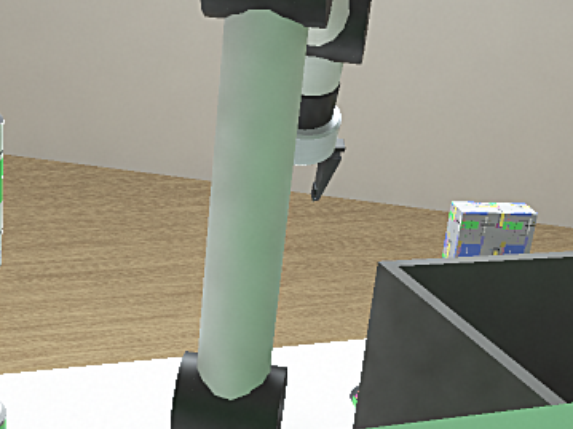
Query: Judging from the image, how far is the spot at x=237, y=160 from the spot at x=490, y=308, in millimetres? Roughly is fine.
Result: 383 mm
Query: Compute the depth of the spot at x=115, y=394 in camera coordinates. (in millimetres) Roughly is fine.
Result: 1230 mm
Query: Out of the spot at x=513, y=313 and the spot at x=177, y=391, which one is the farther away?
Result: The spot at x=513, y=313
